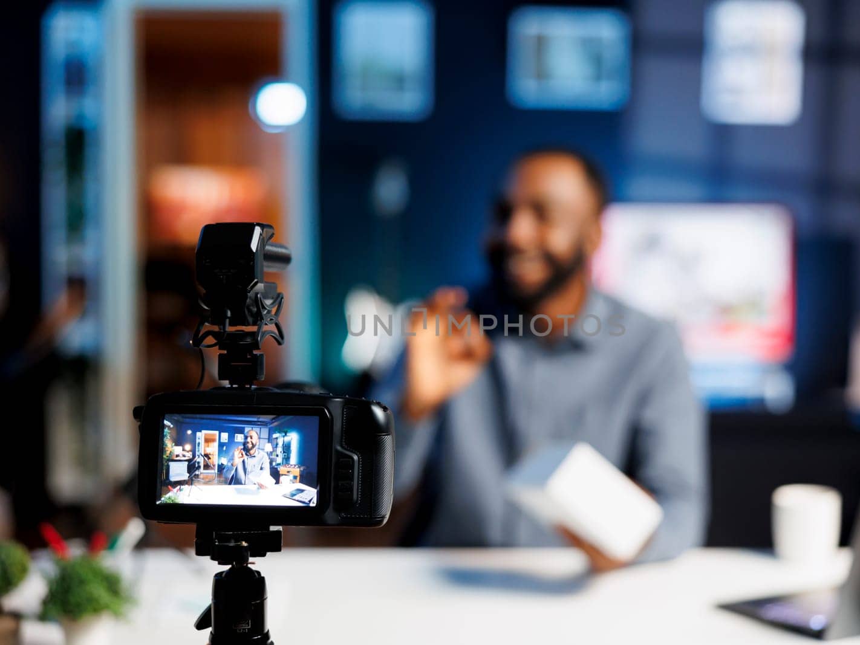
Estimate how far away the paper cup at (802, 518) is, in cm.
142.9
